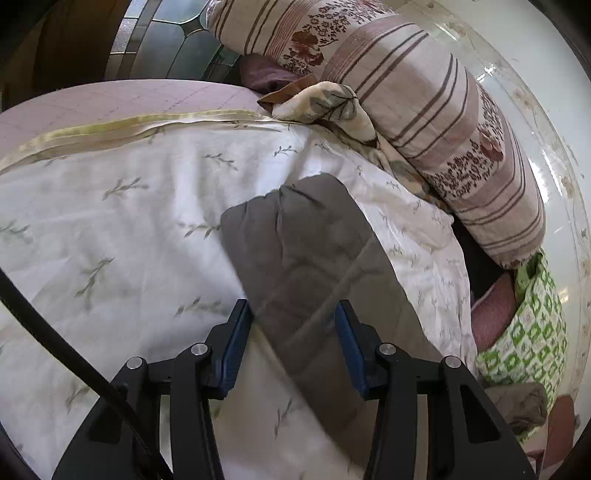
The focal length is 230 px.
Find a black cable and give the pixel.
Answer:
(55, 344)

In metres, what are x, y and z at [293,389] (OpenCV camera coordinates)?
(-0.001, 0.074, 0.101)

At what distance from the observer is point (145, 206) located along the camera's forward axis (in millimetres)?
89

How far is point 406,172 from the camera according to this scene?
262mm

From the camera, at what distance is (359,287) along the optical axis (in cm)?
15.5

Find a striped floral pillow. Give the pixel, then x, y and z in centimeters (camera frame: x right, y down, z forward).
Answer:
[424,110], at (16.7, -17.7, 21.8)

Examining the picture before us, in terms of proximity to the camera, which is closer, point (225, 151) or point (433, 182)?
point (225, 151)

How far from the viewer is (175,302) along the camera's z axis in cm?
8.4

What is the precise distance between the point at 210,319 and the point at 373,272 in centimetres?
12.4

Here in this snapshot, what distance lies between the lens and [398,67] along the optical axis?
0.193 metres

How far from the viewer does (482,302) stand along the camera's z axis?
350mm

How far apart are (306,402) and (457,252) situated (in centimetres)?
35.0

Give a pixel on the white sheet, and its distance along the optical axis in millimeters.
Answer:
(110, 222), 75 millimeters

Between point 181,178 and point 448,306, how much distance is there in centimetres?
35.2

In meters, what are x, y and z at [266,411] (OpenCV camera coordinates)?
(-0.013, 0.078, 0.086)

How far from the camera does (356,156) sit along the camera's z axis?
0.236 m

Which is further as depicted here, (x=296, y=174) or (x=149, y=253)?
(x=296, y=174)

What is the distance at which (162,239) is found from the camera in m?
0.091

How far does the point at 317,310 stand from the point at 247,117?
0.515 feet
